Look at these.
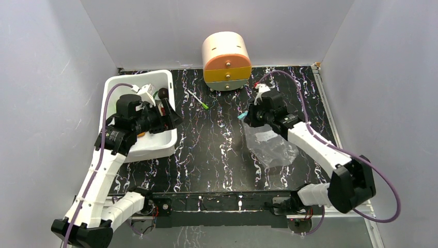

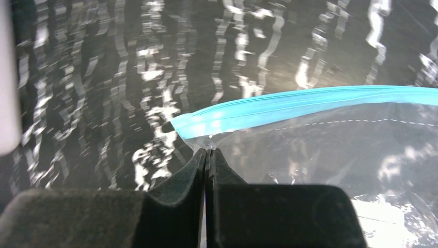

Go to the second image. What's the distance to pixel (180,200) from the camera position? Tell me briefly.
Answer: Pixel (180,200) sits about 6.3 centimeters away.
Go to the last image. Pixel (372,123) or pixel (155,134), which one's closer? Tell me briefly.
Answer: Pixel (372,123).
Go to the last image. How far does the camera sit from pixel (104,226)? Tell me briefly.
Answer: I'd estimate 3.0 centimeters.
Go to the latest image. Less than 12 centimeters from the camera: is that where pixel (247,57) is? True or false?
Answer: false
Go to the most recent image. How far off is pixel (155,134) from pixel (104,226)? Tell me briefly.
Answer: Just about 26.7 centimeters.
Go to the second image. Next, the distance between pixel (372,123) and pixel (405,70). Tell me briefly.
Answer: approx 5.7 centimeters
